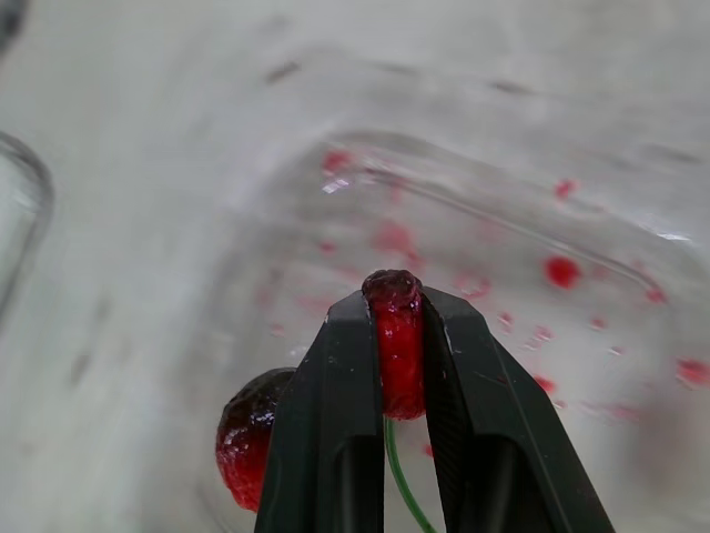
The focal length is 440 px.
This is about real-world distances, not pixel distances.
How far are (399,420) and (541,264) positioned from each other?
0.179ft

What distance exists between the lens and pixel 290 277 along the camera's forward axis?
0.13 metres

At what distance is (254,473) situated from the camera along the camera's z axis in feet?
0.29

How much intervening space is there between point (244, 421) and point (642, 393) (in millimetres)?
96

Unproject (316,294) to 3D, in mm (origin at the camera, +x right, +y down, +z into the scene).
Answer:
(-12, 8, 128)

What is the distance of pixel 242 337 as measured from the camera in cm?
12.5

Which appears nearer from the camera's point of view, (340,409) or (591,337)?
(340,409)

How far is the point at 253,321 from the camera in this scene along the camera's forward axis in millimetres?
127

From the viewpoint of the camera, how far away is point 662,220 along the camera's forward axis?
0.338 feet

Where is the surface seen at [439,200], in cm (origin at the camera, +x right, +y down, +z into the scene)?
(2.3, -1.8, 11.8)

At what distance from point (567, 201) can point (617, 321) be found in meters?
0.03

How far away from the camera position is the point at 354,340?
0.07 meters

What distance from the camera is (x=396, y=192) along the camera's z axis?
0.12 meters

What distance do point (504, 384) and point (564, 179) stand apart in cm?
6.6

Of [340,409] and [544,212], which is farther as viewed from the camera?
[544,212]

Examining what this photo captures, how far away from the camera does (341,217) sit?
128mm

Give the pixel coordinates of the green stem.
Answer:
(402, 489)
